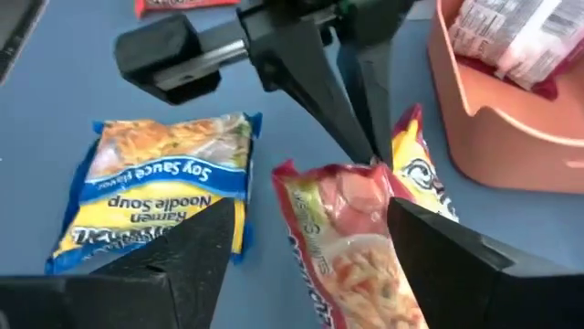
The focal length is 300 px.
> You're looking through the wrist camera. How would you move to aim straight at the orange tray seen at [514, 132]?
right 11.1 cm, up 1.5 cm
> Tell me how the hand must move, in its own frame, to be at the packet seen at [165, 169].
left 9.7 cm, down 2.1 cm, forward 9.6 cm
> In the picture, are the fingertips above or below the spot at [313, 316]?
above
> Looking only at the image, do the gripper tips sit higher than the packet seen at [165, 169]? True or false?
false
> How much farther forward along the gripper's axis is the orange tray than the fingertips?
5.9 cm
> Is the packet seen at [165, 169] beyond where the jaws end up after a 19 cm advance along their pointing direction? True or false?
false
